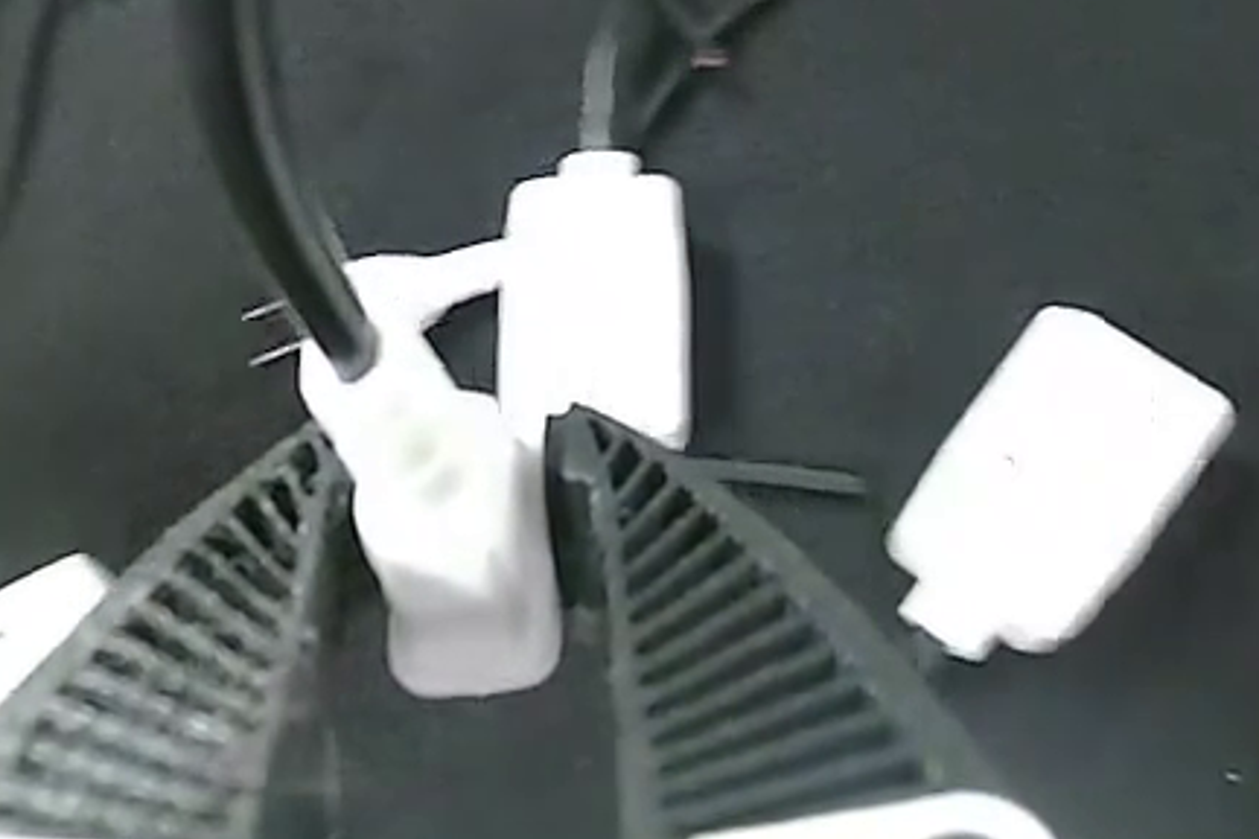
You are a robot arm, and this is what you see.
Q1. What is the longest dimension of the loose white block at pixel x=1062, y=476?
[a] 82 mm
[b] 57 mm
A1. b

Q2. How far apart, point to point, are the loose white block at pixel x=1062, y=476 and the white socket block at pixel x=595, y=307?
[a] 398 mm
[b] 232 mm
[c] 135 mm
[d] 79 mm
A2. d

Q3. what depth is the loose white block at pixel x=1062, y=476 at
[a] 205 mm
[b] 103 mm
A3. a

